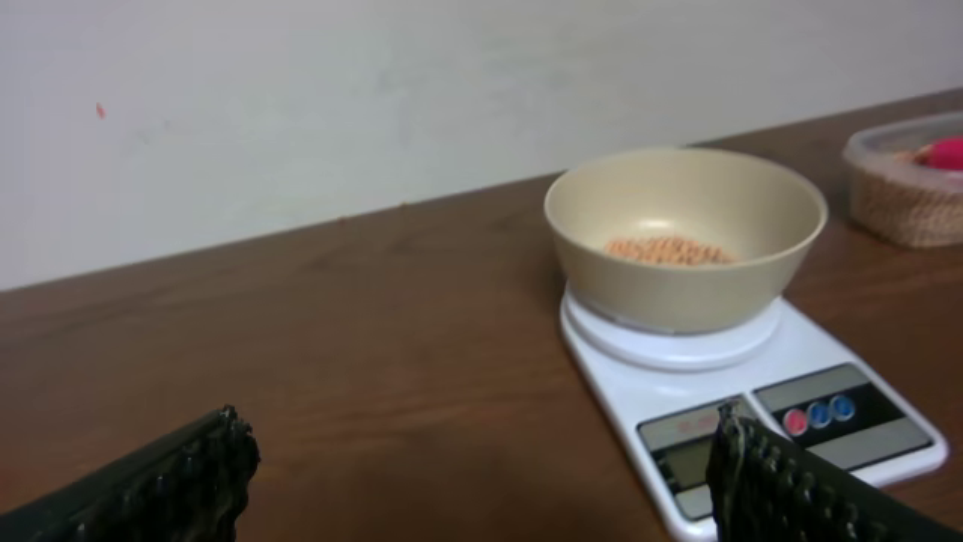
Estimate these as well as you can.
For the fingertips to be even with the bowl located at (724, 197), the arm must advance 276 mm.
Taken left-right from the claw, the bowl located at (724, 197) is located 176 mm to the right.
For alignment with the small white rectangular kitchen scale located at (774, 363), the direction of travel is right.
Along the tool axis, the small white rectangular kitchen scale located at (774, 363) sits beyond the tool tip by 166 mm.
